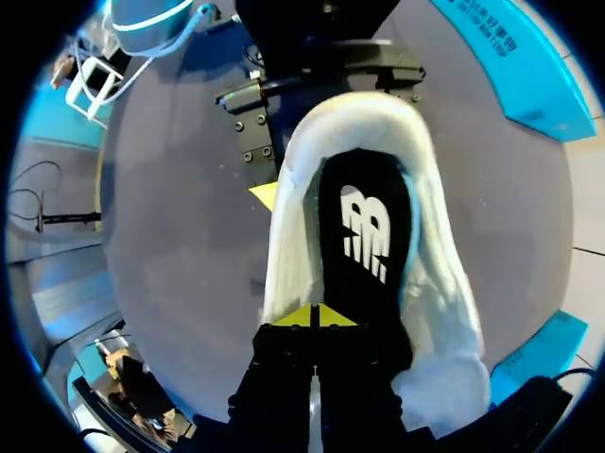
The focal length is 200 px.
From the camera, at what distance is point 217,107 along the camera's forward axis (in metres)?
0.161

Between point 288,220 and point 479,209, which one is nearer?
point 288,220

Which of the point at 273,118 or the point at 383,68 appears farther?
the point at 273,118

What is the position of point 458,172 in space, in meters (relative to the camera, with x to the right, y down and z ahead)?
(0.143, -0.061, 0.157)

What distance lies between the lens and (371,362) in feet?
0.207

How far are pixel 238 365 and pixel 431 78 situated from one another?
40.9cm

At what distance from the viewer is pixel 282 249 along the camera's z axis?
9.7 centimetres

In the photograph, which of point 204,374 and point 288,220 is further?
point 204,374

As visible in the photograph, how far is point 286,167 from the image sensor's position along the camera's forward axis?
0.262ft

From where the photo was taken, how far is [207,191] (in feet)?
0.561

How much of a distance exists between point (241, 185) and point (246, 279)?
0.088 metres

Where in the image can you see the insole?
[364,236]

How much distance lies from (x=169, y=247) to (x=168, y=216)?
35 millimetres

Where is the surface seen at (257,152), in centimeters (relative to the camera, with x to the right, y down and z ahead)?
(-3.4, -4.7, 10.7)

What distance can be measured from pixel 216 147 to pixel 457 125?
25.1 centimetres

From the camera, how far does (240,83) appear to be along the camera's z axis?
0.299ft

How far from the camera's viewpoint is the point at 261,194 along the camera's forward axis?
4.66 inches

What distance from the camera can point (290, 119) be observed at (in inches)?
6.32
